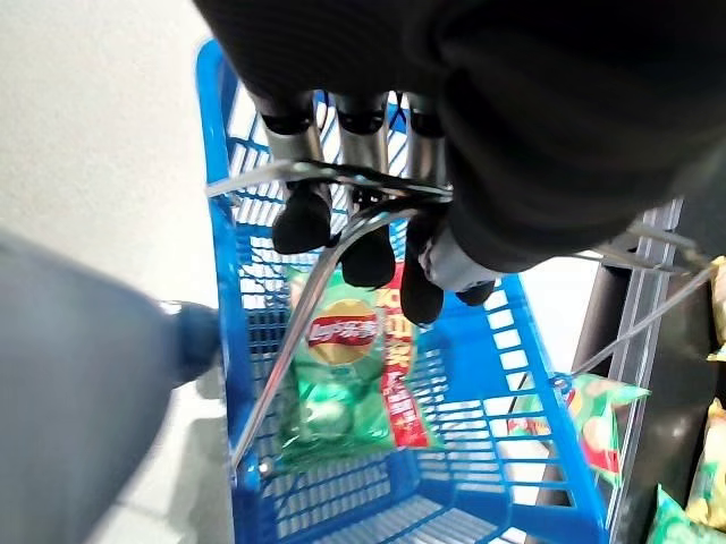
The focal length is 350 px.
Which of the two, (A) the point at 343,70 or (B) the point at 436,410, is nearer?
(A) the point at 343,70

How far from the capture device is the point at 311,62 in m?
0.068

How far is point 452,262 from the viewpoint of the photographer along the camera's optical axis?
3.85 inches

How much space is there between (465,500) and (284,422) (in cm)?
21.6

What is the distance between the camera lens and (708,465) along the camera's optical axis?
61.9cm

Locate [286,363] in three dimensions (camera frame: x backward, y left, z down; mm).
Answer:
(-156, 37, 31)

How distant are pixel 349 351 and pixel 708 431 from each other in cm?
74.7

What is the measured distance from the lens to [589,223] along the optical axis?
0.062m

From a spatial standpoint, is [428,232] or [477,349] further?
[477,349]

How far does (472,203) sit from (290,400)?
10.00 inches

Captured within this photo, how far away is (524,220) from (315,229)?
0.074m

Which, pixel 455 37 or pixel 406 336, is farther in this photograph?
pixel 406 336

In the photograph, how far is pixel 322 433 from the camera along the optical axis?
28.8 cm

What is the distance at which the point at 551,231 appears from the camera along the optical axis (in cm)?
6.5

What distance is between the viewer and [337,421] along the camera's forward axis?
296 mm

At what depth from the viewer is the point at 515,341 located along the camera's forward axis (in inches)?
13.85

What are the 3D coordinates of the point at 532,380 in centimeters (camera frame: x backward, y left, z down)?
(-33.1, -15.0, 8.2)
